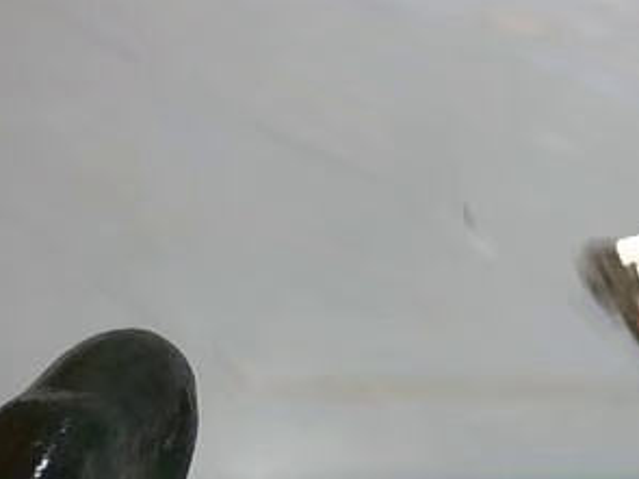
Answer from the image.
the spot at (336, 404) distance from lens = 19.5 centimetres
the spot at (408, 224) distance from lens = 27.7 centimetres
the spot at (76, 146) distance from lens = 28.6 centimetres
